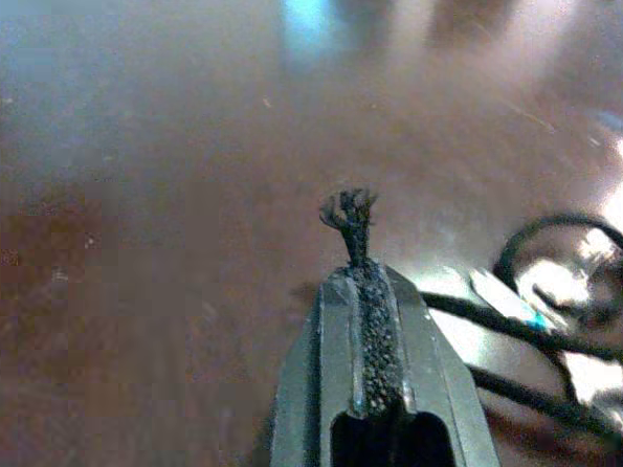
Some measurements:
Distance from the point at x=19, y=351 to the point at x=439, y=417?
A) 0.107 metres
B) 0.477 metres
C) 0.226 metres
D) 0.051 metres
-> A) 0.107 metres
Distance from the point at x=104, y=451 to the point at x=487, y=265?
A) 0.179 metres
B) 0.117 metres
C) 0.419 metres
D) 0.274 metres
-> B) 0.117 metres
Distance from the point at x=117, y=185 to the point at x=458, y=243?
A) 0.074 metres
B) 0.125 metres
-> B) 0.125 metres
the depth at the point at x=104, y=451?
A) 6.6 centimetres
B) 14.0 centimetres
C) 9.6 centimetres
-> C) 9.6 centimetres
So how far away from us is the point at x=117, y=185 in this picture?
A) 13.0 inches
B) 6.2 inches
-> B) 6.2 inches
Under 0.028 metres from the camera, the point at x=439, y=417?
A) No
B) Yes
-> A) No
